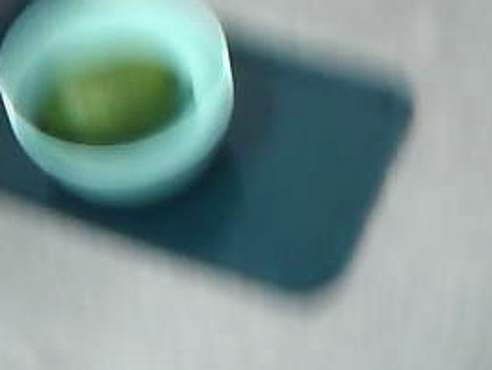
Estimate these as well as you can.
Does the width of the avocado seen at [106, 101] exceed 0.07m?

no

the depth at the avocado seen at [106, 101]?

0.433m

Length of the avocado seen at [106, 101] (longest side)?

0.075m

